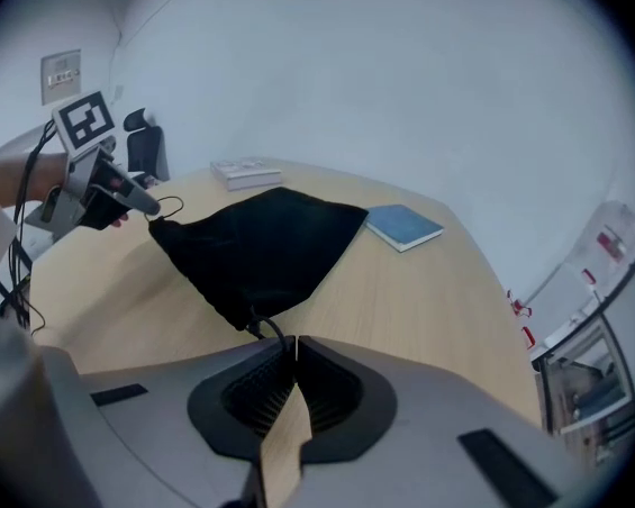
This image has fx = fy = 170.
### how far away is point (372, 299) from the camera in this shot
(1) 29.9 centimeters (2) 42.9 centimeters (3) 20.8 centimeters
3

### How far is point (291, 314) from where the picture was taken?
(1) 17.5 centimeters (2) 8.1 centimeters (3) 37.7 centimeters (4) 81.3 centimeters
1

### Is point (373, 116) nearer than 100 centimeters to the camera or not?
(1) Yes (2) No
1

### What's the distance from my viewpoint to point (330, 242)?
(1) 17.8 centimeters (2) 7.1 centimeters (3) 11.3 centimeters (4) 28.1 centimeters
4

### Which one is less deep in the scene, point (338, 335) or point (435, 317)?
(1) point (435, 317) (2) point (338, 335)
2

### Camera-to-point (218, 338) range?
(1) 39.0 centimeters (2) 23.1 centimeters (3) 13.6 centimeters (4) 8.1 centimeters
3

